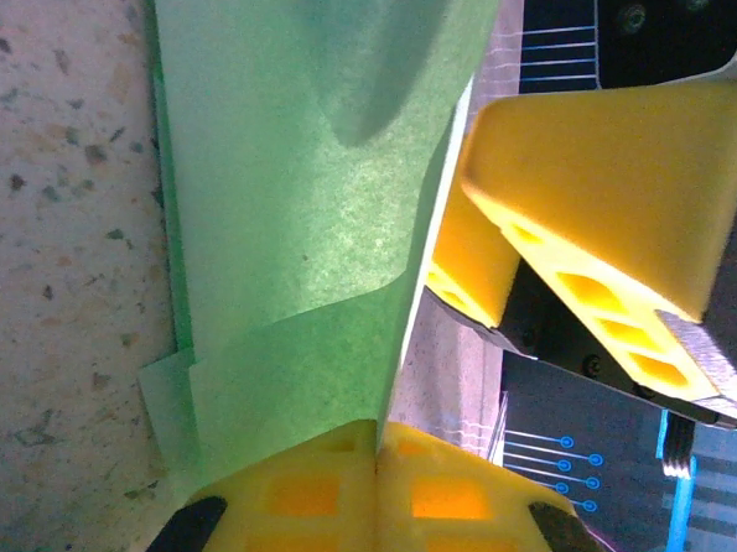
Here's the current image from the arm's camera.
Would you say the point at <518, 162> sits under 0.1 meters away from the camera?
yes
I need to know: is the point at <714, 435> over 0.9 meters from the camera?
no
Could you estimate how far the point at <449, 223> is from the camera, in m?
about 0.126 meters
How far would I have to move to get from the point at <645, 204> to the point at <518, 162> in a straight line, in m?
about 0.018 meters
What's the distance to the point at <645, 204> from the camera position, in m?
about 0.065 meters
